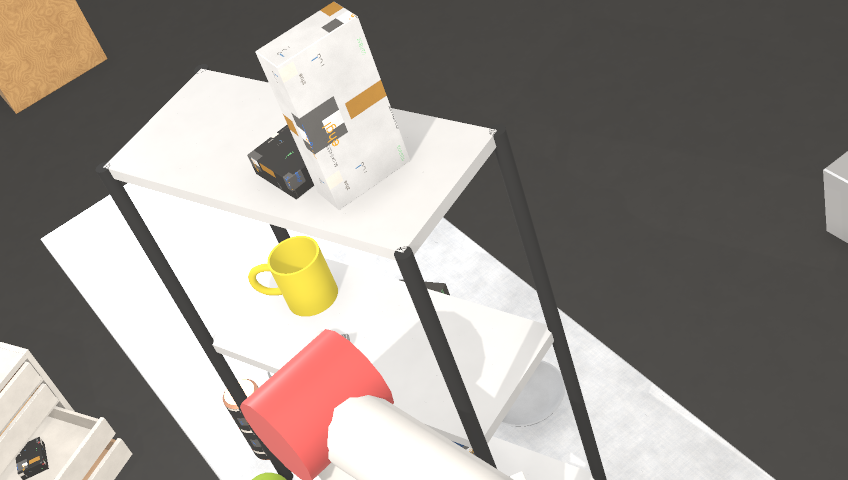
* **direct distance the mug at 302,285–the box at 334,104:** 0.42 m
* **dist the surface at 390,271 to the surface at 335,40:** 0.96 m
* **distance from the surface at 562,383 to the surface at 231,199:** 0.67 m
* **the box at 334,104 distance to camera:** 1.15 m
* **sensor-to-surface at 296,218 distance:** 1.22 m
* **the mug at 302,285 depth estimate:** 1.52 m
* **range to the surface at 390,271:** 2.05 m
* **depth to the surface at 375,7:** 4.36 m
